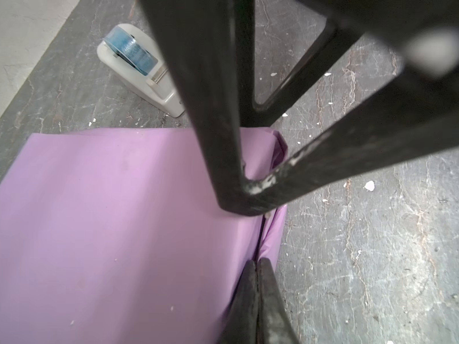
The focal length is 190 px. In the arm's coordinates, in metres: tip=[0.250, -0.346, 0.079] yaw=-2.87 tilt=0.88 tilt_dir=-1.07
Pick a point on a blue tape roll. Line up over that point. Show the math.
Blue tape roll: at (119, 41)
Spot straight below the gripper: (257, 275)
Gap right in the image ≈ -0.143 m
Gap up in the image ≈ 0.195 m
Image right, in the arm's axes = (cos(yaw), sin(yaw)) = (cos(-2.87), sin(-2.87)) = (-0.963, -0.268)
Image up, in the arm's axes = (-sin(yaw), cos(yaw)) = (0.268, -0.963)
Move = gap right × image right + gap up × image up = -0.143 × (-0.963, -0.268) + 0.195 × (0.268, -0.963) = (0.190, -0.149) m
New position = tip + move = (0.250, -0.346) + (0.190, -0.149) = (0.440, -0.495) m
Distance to move = √(0.190² + (-0.149)²) = 0.241 m
Already lined up (within 0.02 m)? 0.241 ≥ 0.02, so no
